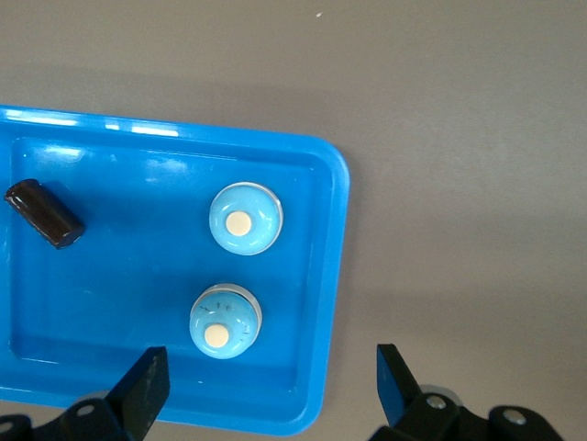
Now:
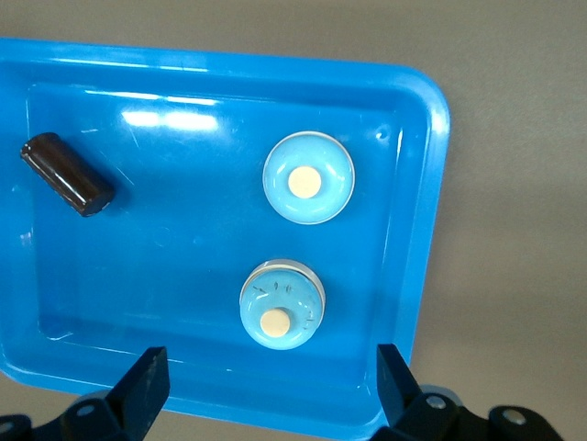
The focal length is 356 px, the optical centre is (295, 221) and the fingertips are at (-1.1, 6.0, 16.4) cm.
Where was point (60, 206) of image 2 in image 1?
[36, 240]
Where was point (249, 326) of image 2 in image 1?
[196, 339]
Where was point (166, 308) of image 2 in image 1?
[129, 326]
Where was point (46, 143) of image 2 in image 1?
[27, 188]
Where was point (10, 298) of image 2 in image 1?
out of view
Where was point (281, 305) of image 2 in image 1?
[222, 321]
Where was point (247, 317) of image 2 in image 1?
[194, 332]
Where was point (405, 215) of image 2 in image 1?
[320, 247]
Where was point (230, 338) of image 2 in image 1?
[181, 350]
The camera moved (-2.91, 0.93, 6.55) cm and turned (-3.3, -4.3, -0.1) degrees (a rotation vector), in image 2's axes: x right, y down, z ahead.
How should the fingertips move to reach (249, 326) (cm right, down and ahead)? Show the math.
Match in image 1: (196, 339)
Lens distortion: small
Without the rotation = (196, 339) rotated by (3.3, 4.3, 0.1) degrees = (225, 315)
Shift in x = 225 - 249 = -24 px
Pixels from centre = 225 - 295 = -70 px
Depth = (focal length × move right - pixels from centre × move ahead) / shift = (356 × (-2.91) - (-70) × 6.55) / (-24) = (-1035.96 - (-458.5)) / (-24) = -577.46 / (-24) = 24.1 cm
Right of the camera = (x - centre x) × depth / focal length = (249 - 295) × 24.1 / 356 = -3.1 cm
Down from the camera = (y - centre y) × depth / focal length = (326 - 221) × 24.1 / 356 = 7.1 cm
Offset = (right, down, depth) - fingertips = (-3.1, 7.1, 24.1) - (-1.1, 6.0, 16.4) = (-2.0, 1.1, 7.7) cm
Between the fingers? no
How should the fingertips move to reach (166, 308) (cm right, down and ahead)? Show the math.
Match in image 1: (129, 326)
Lens distortion: small
Without the rotation = (129, 326) rotated by (3.3, 4.3, 0.1) degrees = (162, 301)
Shift in y = 301 - 308 = -7 px, too small to triangulate
Depth by eye ≈ 29.3 cm
Right of the camera = (x - centre x) × depth / focal length = (166 - 295) × 29.3 / 356 = -10.6 cm
Down from the camera = (y - centre y) × depth / focal length = (308 - 221) × 29.3 / 356 = 7.2 cm
Offset = (right, down, depth) - fingertips = (-10.6, 7.2, 29.3) - (-1.1, 6.0, 16.4) = (-9.5, 1.2, 12.9) cm
Between the fingers? no
